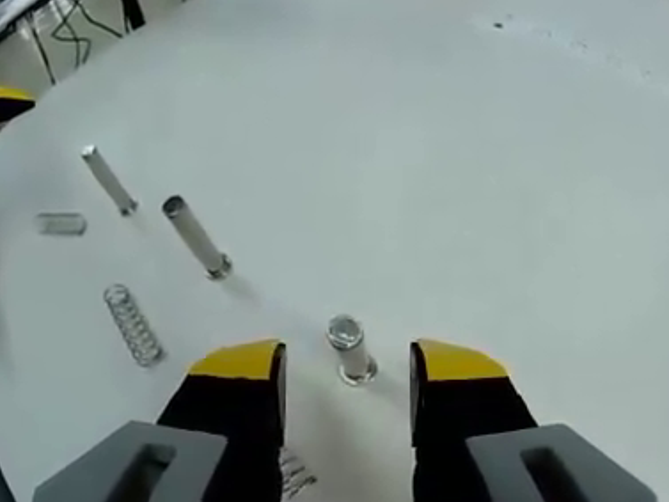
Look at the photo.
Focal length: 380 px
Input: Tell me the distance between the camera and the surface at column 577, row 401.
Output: 139 millimetres
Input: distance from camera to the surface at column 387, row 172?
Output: 229 millimetres
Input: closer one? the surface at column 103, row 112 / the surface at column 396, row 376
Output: the surface at column 396, row 376
